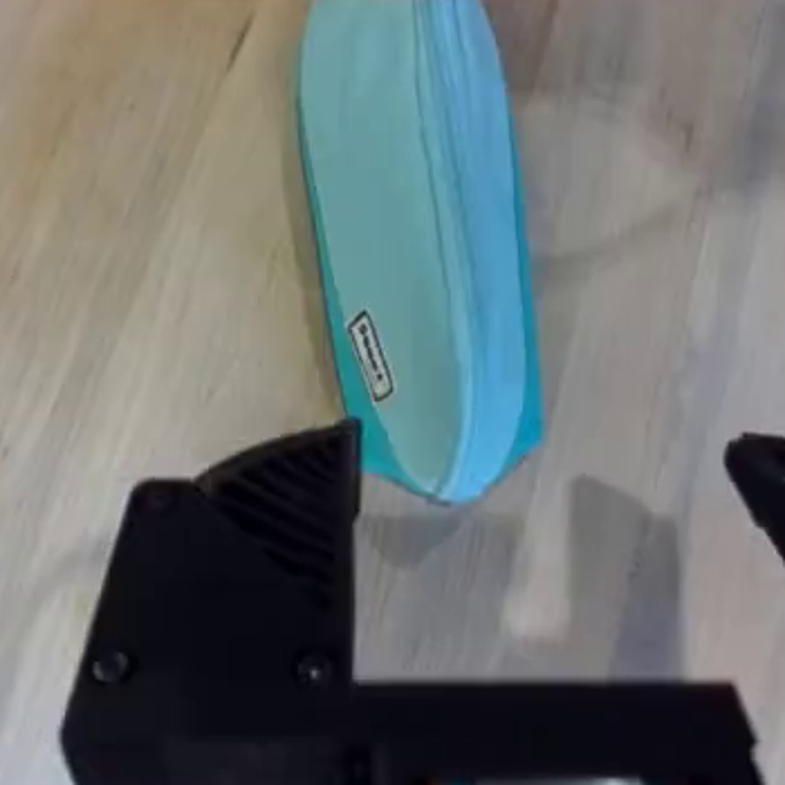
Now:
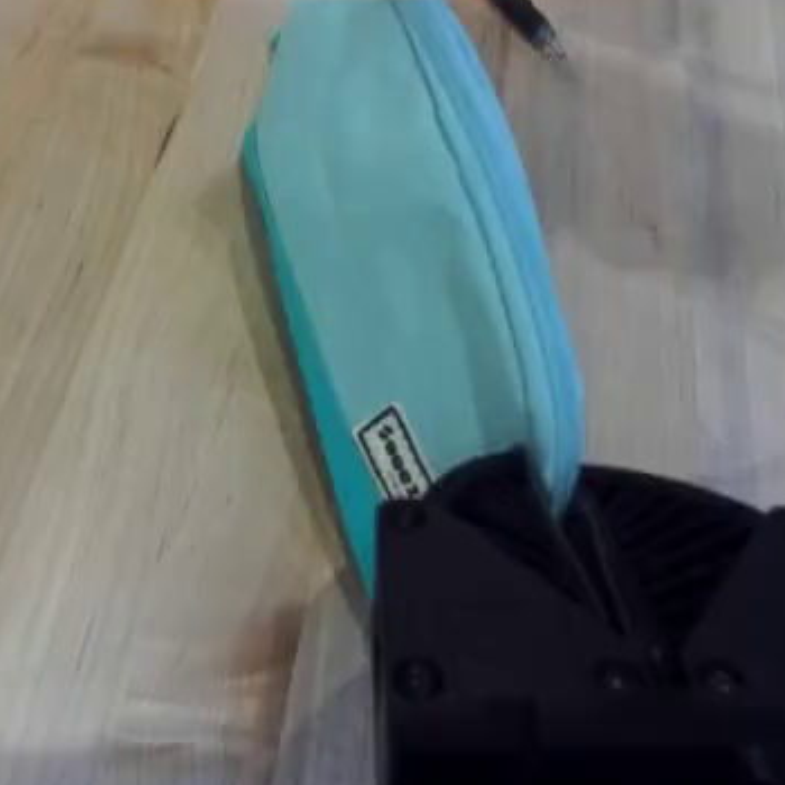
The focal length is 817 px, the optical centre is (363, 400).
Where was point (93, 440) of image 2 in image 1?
[163, 311]
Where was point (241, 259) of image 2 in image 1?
[291, 158]
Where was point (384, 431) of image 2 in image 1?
[362, 328]
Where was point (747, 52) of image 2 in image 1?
out of view
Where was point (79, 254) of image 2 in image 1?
[160, 153]
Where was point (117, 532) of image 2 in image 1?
[178, 383]
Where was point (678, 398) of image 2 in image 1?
[672, 299]
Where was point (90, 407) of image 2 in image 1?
[163, 283]
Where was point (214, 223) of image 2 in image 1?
[272, 124]
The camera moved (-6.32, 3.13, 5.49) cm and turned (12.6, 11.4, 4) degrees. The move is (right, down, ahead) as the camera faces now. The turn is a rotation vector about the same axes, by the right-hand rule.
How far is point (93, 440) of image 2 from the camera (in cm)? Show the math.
In image 1: (163, 311)
Lens distortion: small
Without the rotation = (163, 311) rotated by (-12.6, -11.4, -4) degrees = (-22, 513)
Shift in x = -22 - 93 = -115 px
Pixels from centre = -22 - 363 = -385 px
Depth = (focal length * move right - pixels from centre * move ahead) / shift = (817 * (-6.32) - (-385) * 5.49) / (-115) = (-5163.44 - (-2113.65)) / (-115) = -3049.79 / (-115) = 26.5 cm
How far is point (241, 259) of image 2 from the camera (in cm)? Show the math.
In image 1: (291, 158)
Lens distortion: small
Without the rotation = (291, 158) rotated by (-12.6, -11.4, -4) degrees = (117, 350)
Shift in x = 117 - 241 = -124 px
Pixels from centre = 117 - 363 = -246 px
Depth = (focal length * move right - pixels from centre * move ahead) / shift = (817 * (-6.32) - (-246) * 5.49) / (-124) = (-5163.44 - (-1350.54)) / (-124) = -3812.9 / (-124) = 30.7 cm
